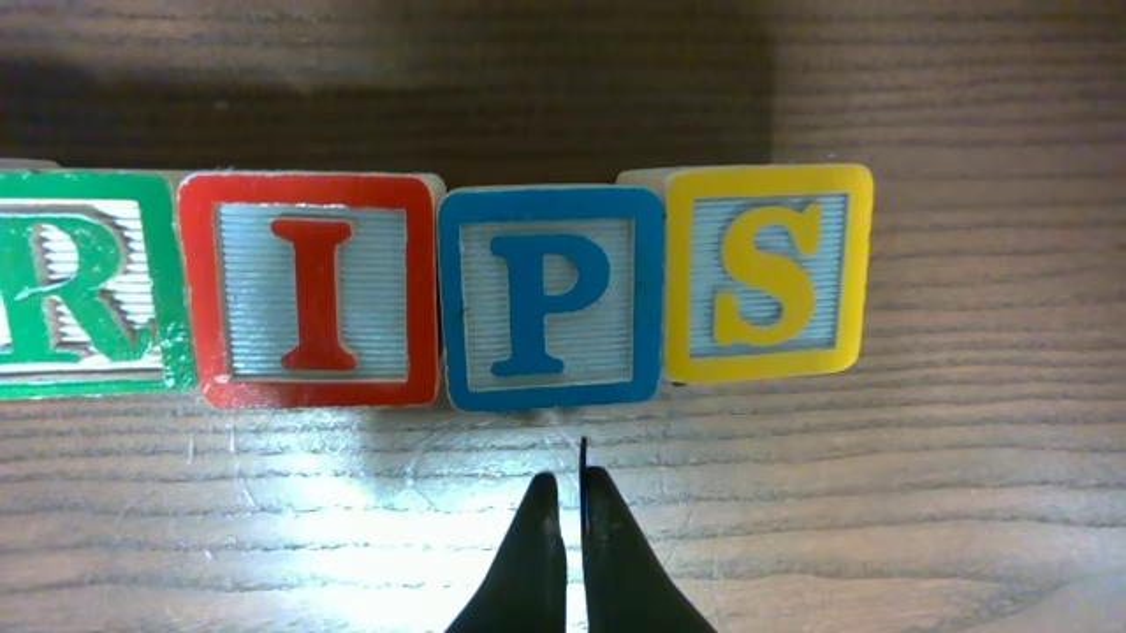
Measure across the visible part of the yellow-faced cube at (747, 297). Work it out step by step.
Physical span ≈ 3.0 cm
Edge pixels: (744, 168), (750, 379)
Span in the image = √((750 − 744)² + (379 − 168)²) = 211 px
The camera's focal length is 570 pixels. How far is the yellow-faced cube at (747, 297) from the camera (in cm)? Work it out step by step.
Distance from the camera = focal length × physical span / span in the image = 570 × 3.0 / 211 = 8.1 cm
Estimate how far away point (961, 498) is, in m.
0.130
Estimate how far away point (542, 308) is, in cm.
7.5
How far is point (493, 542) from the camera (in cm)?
11.8
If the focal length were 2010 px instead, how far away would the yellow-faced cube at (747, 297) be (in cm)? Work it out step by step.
Distance from the camera = focal length × physical span / span in the image = 2010 × 3.0 / 211 = 28.6 cm
